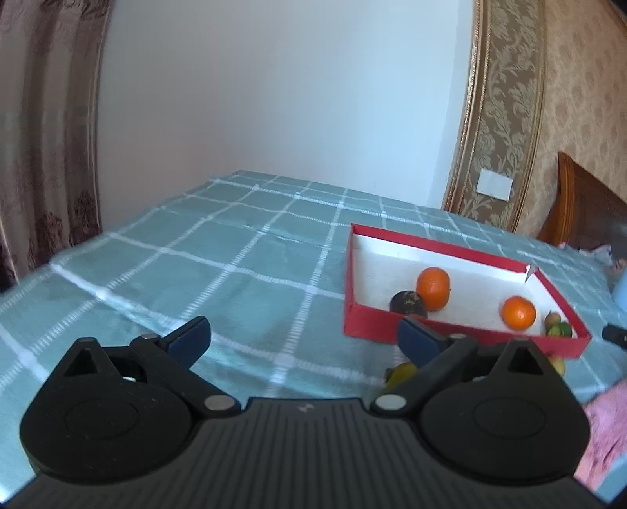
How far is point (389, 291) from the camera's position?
0.30 metres

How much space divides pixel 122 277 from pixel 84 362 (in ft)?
0.69

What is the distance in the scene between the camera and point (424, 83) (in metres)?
0.81

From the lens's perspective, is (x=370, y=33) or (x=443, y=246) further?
(x=370, y=33)

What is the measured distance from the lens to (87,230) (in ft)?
2.79

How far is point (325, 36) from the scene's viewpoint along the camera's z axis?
73.0 centimetres

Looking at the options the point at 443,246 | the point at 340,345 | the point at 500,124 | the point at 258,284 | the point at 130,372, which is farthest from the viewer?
the point at 500,124

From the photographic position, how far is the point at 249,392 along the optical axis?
171 mm

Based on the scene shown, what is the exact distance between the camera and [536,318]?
29.1 cm

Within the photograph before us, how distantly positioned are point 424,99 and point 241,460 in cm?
103.9

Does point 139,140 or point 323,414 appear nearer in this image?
point 323,414

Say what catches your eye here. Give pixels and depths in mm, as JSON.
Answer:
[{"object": "dark fruit", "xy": [407, 302], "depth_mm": 234}]

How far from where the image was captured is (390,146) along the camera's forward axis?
0.89 m

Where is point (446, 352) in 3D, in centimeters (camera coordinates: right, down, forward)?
(4.6, 3.4, 8.2)

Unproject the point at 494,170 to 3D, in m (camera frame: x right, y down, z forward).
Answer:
(0.670, -0.278, 0.856)

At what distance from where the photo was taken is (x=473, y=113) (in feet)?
2.49

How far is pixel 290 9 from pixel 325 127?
41.7 cm

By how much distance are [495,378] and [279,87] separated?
908 millimetres
